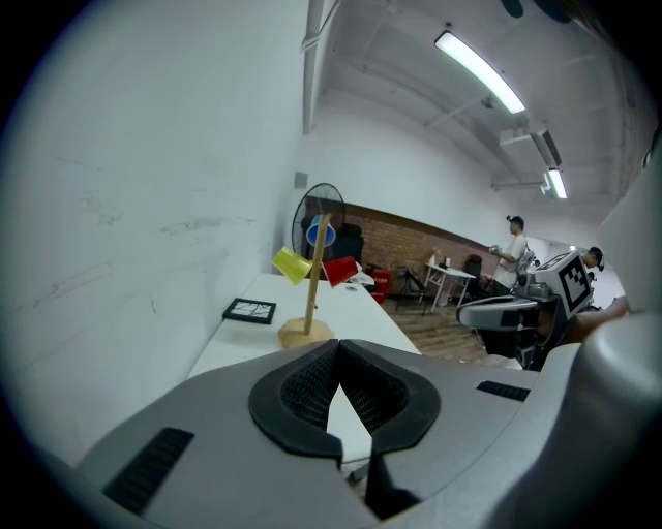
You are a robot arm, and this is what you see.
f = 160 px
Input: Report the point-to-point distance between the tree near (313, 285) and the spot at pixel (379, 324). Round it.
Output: 33 centimetres
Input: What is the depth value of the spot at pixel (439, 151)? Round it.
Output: 203 centimetres
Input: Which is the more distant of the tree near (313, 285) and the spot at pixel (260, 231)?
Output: the spot at pixel (260, 231)
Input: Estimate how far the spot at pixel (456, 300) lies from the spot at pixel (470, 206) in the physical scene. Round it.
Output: 200 centimetres
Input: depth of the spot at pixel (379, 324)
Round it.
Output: 56 centimetres
